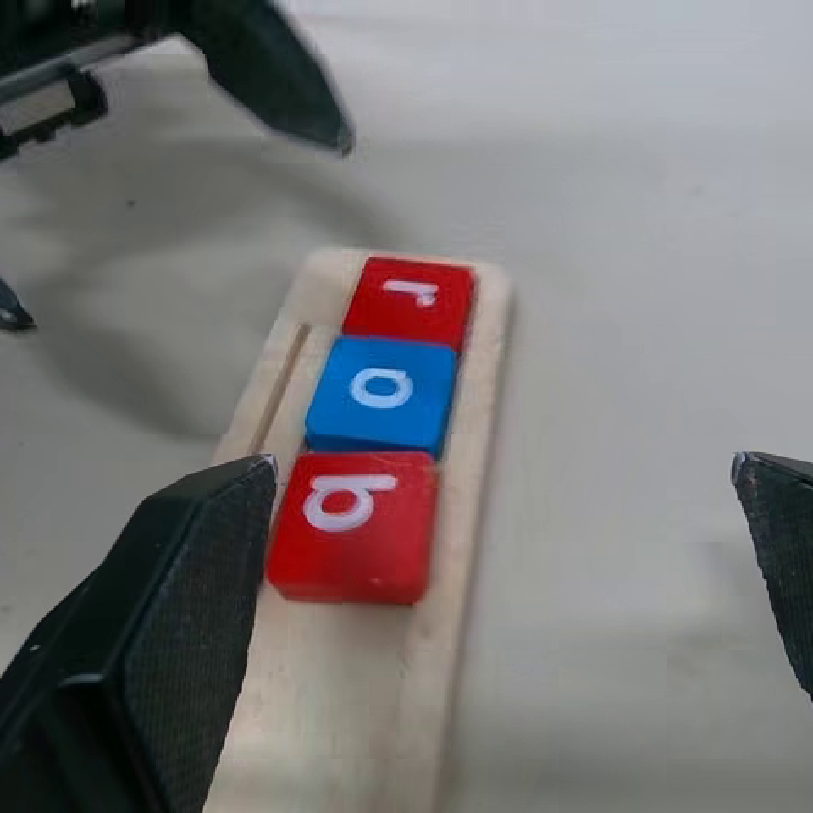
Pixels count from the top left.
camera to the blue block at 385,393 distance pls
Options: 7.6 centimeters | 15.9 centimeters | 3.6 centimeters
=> 15.9 centimeters
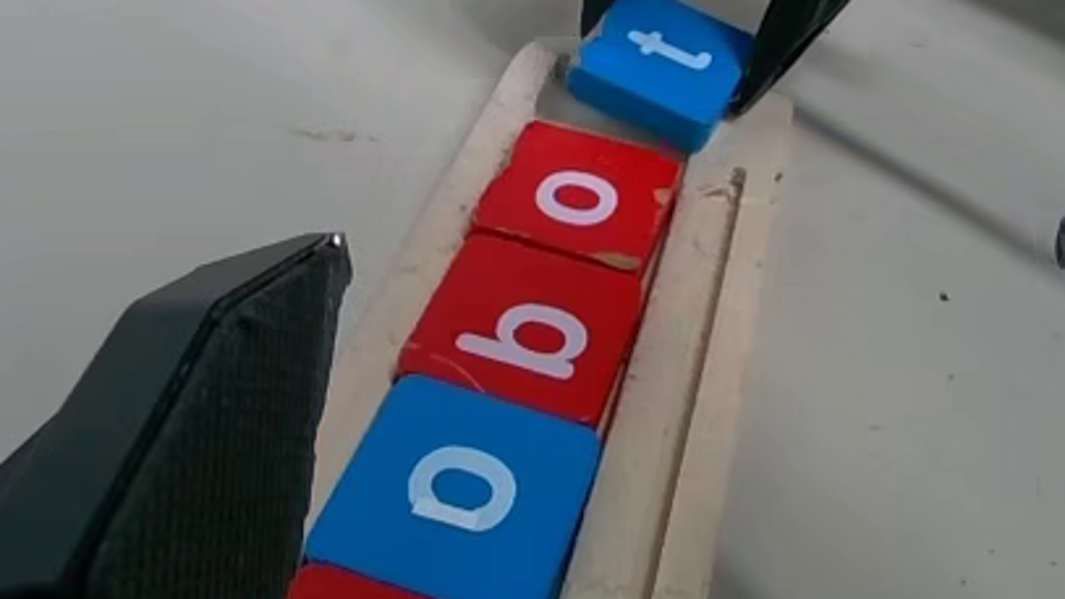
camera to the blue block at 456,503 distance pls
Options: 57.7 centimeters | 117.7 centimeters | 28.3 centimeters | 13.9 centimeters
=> 13.9 centimeters
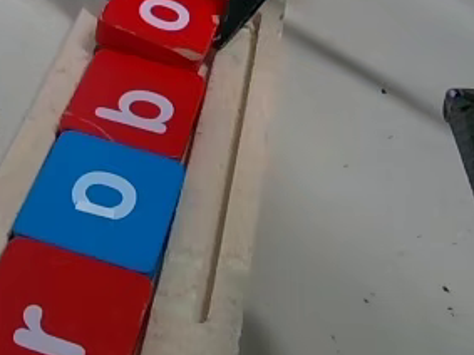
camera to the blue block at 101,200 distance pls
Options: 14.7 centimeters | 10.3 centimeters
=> 14.7 centimeters
